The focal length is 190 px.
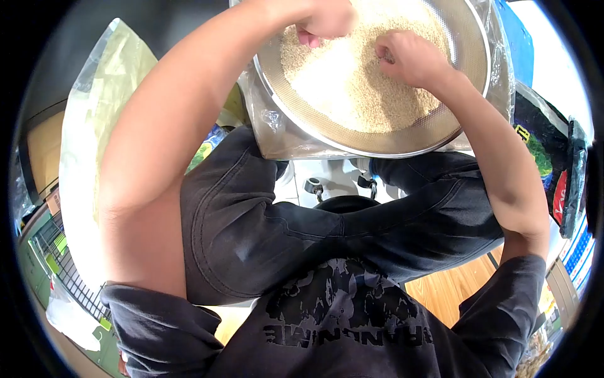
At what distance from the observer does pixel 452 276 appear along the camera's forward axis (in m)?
0.68

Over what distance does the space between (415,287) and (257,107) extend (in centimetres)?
98.1

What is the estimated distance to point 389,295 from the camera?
0.643ft

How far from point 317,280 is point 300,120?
0.22 m

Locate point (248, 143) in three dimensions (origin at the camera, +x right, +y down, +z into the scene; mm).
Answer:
(-104, -83, 333)

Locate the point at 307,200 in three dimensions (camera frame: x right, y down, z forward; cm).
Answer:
(0.8, 4.4, 75.1)

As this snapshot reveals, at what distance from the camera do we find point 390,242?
31.4 cm

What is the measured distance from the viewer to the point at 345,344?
5.89 inches

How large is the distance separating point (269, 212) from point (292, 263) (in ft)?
0.27

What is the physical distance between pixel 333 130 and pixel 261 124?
4.80 inches

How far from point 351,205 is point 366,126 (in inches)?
11.93

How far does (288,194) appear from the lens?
0.78 metres

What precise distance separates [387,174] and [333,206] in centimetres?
18.4

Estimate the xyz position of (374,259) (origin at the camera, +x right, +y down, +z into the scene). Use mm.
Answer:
(127, 129, 324)

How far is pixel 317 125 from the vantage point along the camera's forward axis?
0.29 m

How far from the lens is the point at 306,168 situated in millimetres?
863

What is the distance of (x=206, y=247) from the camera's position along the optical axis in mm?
146

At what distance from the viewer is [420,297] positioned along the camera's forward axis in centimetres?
68.6
